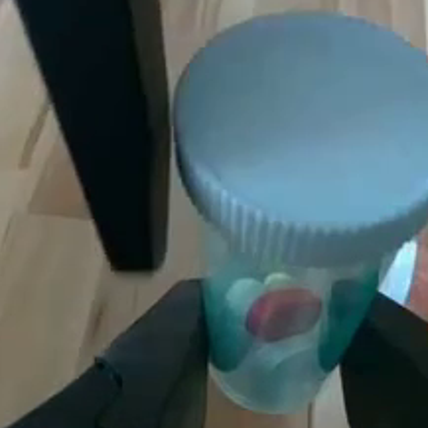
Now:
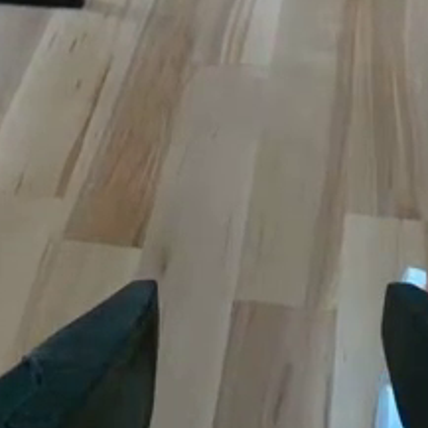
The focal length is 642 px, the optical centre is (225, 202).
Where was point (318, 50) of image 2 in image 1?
[300, 8]
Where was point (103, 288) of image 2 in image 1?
[71, 265]
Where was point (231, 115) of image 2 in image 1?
hidden
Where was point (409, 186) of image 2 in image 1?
hidden
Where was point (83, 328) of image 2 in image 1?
on the gripper
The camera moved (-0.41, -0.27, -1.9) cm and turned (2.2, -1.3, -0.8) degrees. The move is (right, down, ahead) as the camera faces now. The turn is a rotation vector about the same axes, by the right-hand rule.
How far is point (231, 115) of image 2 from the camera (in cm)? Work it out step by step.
In image 1: hidden, so can't triangulate
Depth by eye ≈ 32.6 cm
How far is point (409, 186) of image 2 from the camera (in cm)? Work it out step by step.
In image 1: hidden, so can't triangulate
Depth by eye ≈ 29.6 cm
